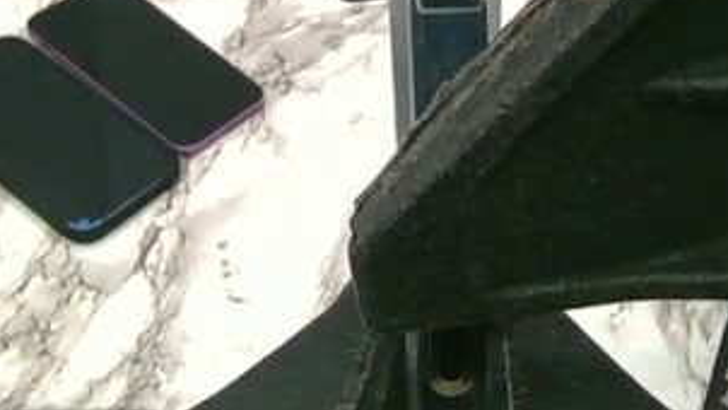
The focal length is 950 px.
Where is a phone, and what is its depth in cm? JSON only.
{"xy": [37, 131], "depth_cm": 52.9}
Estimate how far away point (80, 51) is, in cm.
57.5
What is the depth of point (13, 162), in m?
0.51
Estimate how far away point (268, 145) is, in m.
0.57
